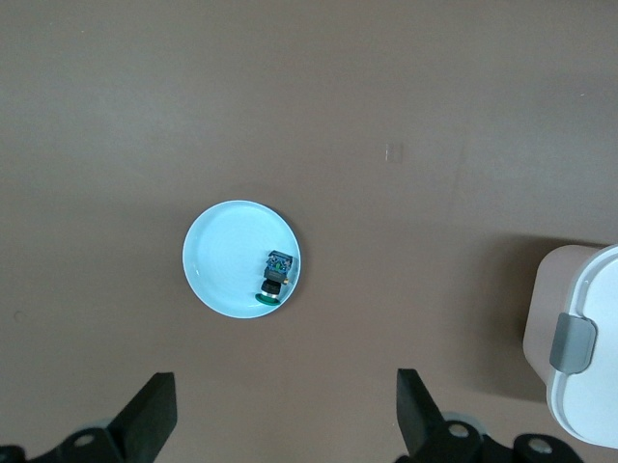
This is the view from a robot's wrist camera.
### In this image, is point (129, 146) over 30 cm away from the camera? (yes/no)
yes

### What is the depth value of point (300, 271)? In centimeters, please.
I'd say 58.5 cm.

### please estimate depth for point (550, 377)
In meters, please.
I'd estimate 0.441 m.

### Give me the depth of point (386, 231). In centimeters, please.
It's about 56.2 cm away.

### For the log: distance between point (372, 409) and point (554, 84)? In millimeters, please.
~554 mm

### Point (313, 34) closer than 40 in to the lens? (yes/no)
yes

